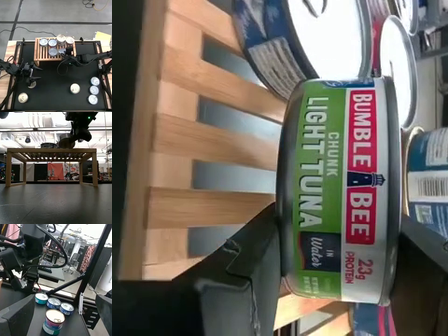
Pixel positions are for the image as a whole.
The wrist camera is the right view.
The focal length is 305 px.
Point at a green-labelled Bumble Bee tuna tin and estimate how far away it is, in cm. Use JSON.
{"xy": [340, 187], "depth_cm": 8.2}
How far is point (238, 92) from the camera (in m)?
0.14
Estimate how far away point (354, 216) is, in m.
0.08
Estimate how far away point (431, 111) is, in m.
4.26
